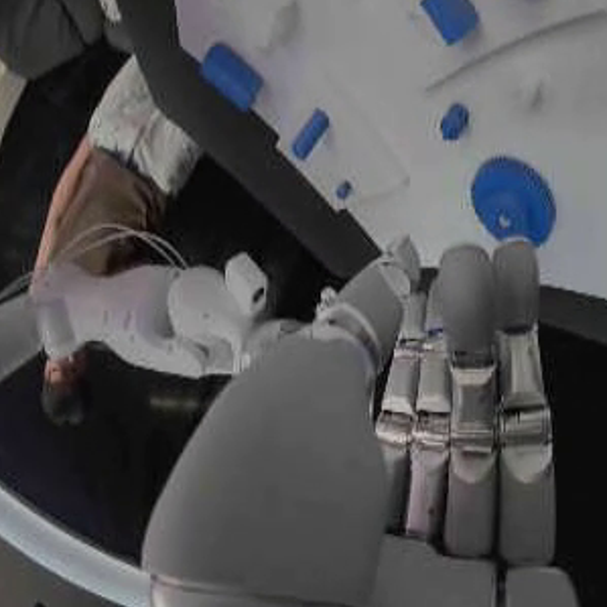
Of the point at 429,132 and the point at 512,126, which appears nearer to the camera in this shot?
the point at 512,126

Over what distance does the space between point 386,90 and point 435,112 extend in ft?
0.126

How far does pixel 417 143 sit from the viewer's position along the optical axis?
209 millimetres

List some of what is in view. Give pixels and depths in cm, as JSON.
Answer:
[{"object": "disc", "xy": [512, 197], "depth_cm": 15.6}]

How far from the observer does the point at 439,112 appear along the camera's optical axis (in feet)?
0.553

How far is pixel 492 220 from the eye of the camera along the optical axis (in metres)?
0.183

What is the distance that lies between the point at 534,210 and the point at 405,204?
0.159 m

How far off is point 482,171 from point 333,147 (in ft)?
0.525

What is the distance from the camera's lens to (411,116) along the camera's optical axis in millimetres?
190

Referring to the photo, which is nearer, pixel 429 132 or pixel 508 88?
pixel 508 88

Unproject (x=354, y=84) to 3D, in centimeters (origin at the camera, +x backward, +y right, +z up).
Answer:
(-19.9, 3.4, 14.1)

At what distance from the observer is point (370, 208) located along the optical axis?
353mm

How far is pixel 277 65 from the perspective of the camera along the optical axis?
235 mm

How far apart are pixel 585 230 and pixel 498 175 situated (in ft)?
0.232

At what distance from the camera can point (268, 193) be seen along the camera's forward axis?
58.8 cm

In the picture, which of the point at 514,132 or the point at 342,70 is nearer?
the point at 514,132

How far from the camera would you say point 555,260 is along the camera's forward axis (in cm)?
16.7

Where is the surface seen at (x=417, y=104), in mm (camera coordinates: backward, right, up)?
(-177, 76, 120)
